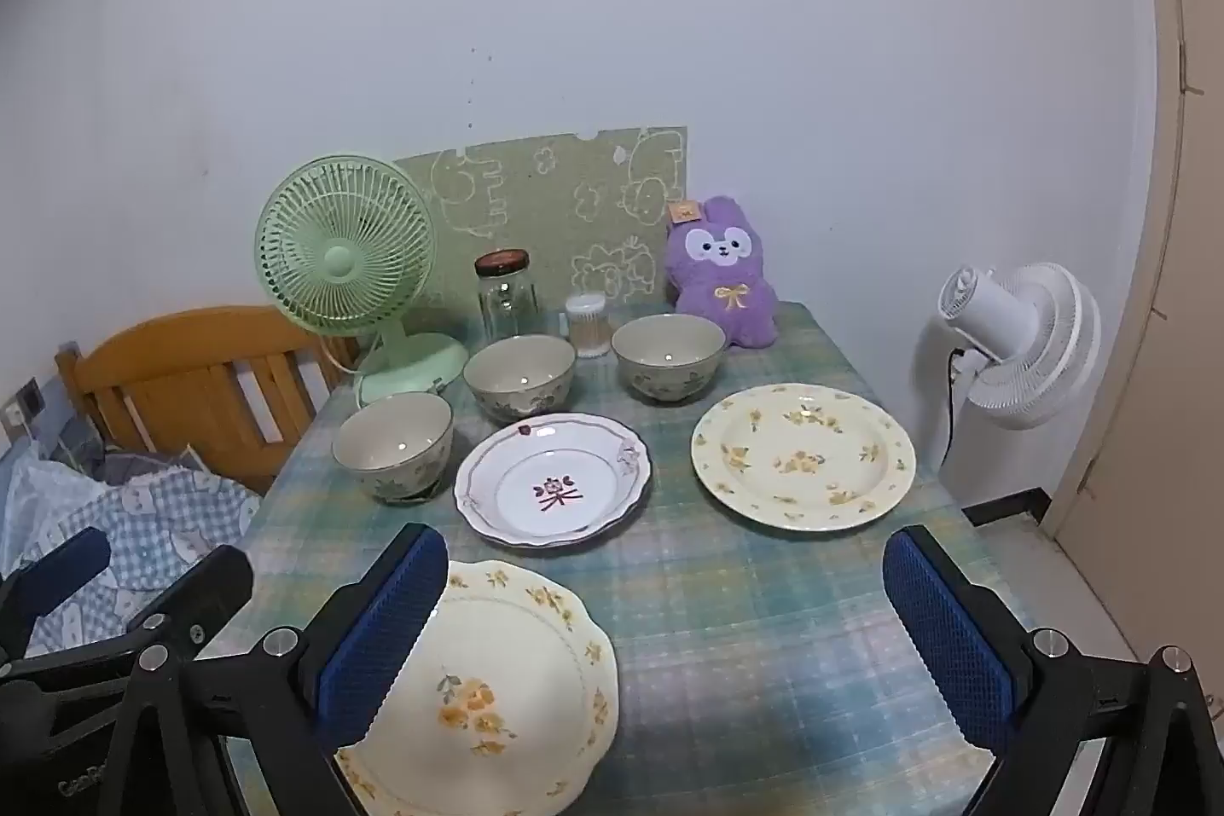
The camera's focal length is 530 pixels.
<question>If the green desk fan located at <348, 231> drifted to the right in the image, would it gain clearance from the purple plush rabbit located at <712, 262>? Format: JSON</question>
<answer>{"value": "no"}</answer>
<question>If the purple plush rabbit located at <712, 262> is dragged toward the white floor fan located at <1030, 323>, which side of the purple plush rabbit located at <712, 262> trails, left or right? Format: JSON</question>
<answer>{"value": "left"}</answer>
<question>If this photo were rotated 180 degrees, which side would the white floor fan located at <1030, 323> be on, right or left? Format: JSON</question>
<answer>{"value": "left"}</answer>
